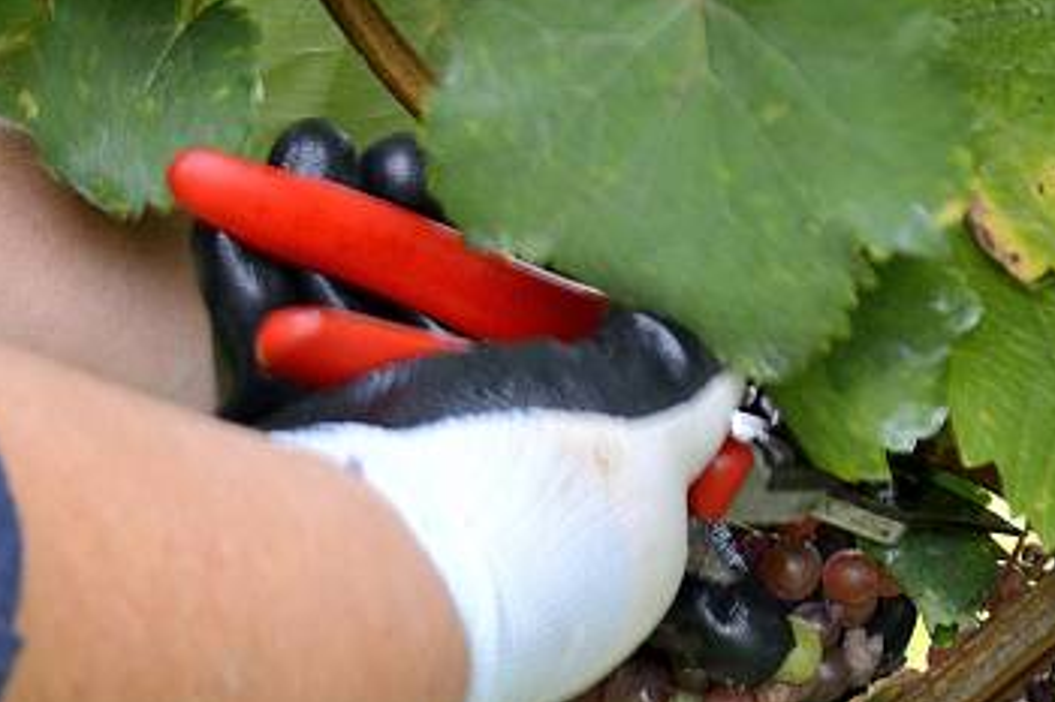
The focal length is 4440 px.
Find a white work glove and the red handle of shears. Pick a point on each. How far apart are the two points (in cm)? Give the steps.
White work glove: pixel (541, 495), depth ~ 98.6 cm
Red handle of shears: pixel (393, 341), depth ~ 105.4 cm
Offset across the image ~ 4.8 cm
Depth offset = 105.4 - 98.6 = 6.8 cm
Total distance = sqrt(offset across the image**2 + depth offset**2) = sqrt(4.8**2 + 6.8**2) = 8.3 cm
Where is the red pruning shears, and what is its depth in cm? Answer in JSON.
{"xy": [399, 275], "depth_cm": 107.2}
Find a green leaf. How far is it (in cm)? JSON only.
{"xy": [694, 97], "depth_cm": 102.9}
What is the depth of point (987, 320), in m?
1.069
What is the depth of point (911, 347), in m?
1.053
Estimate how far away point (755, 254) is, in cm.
102.3
